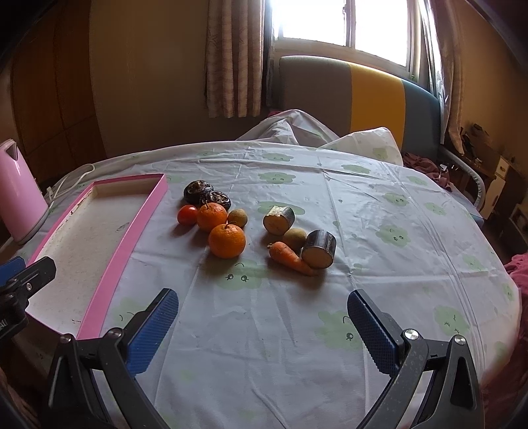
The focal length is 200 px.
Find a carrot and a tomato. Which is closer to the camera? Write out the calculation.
Carrot: pixel (281, 253), depth ≈ 21.1 cm
Tomato: pixel (187, 213), depth ≈ 25.6 cm
Comparison: 21.1 < 25.6
Answer: carrot
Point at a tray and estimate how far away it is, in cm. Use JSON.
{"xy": [90, 243], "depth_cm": 22.3}
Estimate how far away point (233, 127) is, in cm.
114.3
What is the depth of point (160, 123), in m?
1.158
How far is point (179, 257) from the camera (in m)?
0.223
